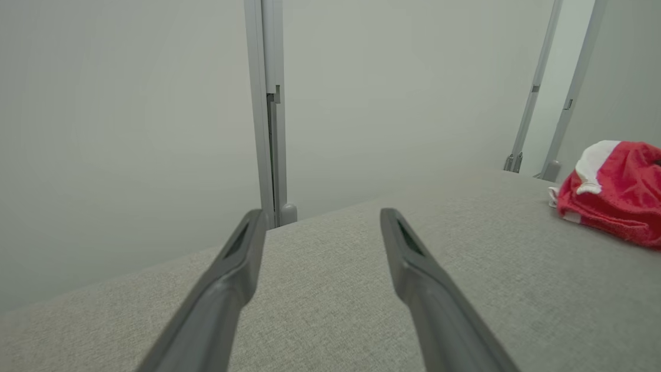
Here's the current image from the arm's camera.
distance pixel (35,49) and pixel (216,122)
Measure in centimetres. Just the number.
25.1
Which lies at a shorter distance from the camera: pixel (210,106) or pixel (218,339)?
pixel (218,339)
What's the camera depth reading for pixel (216,122) (centimetres)? Just the number.
52.1
How much farther than pixel (32,331) is pixel (35,49) from the camera (centimetres)? Just the number.
15.5
